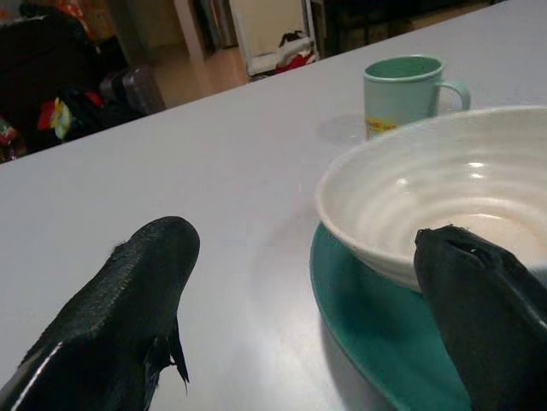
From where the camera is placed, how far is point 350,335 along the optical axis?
173mm

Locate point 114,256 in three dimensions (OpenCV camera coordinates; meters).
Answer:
(-0.035, 0.011, 0.075)

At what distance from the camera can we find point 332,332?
6.59 inches

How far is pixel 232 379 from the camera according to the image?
0.646ft

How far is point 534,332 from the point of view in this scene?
0.204ft

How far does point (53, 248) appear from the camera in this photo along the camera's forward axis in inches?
13.21

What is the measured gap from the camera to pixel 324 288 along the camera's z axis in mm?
194

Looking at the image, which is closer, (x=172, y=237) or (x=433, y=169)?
(x=172, y=237)

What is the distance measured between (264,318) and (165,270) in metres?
0.157

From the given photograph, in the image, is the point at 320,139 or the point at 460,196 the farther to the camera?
the point at 320,139

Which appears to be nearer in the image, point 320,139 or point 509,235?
point 509,235

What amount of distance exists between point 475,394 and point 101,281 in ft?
0.269

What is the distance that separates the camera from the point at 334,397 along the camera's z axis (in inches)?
7.00

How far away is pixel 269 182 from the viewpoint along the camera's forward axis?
0.355 metres

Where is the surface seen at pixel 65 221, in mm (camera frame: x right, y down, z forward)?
(-228, 16, 372)

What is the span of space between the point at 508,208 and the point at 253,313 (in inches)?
7.07

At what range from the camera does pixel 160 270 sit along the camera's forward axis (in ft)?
0.254

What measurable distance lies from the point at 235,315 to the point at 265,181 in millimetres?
160

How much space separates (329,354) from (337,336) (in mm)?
39

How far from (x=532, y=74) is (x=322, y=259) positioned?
0.433 metres

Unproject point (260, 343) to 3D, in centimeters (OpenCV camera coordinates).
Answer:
(-1.0, 8.4, 21.1)

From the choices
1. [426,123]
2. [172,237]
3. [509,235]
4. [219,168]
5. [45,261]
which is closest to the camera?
[172,237]

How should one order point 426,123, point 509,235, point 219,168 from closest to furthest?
1. point 509,235
2. point 426,123
3. point 219,168
